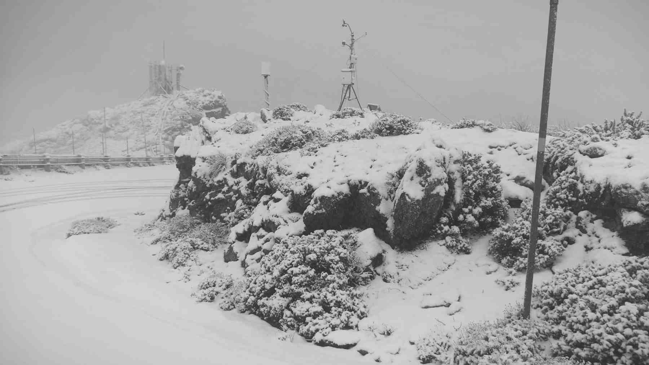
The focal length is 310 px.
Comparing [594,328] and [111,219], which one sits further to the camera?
[111,219]

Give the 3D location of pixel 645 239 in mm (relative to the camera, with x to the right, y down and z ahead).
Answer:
(6260, 1102, 6133)

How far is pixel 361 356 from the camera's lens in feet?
20.0

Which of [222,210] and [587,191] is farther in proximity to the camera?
[222,210]

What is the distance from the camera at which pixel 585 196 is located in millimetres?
7508

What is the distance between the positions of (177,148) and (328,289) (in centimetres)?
1357

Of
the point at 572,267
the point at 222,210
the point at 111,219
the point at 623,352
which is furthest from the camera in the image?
the point at 111,219

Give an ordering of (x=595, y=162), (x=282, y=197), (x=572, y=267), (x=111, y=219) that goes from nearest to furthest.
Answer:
(x=572, y=267)
(x=595, y=162)
(x=282, y=197)
(x=111, y=219)

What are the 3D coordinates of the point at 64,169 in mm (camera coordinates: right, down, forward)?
(-20585, -1029, 24953)

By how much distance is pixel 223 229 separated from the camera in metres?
12.5

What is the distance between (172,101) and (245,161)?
58.4 meters

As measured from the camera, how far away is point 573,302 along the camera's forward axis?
5523 millimetres

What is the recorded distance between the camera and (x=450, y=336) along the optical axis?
6.02m

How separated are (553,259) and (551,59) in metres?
4.37

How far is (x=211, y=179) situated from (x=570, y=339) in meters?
13.0

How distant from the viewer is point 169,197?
16547 mm

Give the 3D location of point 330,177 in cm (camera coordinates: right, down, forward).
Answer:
(18, -17, 993)

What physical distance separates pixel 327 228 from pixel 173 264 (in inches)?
226

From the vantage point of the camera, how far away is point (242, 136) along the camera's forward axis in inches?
618

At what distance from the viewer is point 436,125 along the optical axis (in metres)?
12.8

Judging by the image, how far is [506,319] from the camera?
588cm

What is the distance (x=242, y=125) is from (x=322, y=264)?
35.0ft

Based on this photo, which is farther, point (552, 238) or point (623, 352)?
point (552, 238)
